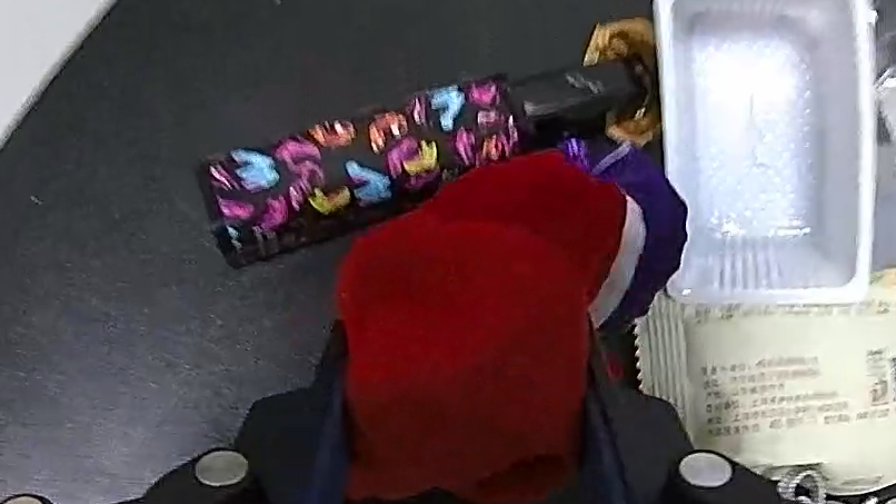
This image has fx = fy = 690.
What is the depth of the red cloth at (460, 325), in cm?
10.8
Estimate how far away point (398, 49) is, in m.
0.199
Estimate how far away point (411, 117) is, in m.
0.164
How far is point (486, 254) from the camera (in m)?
0.108
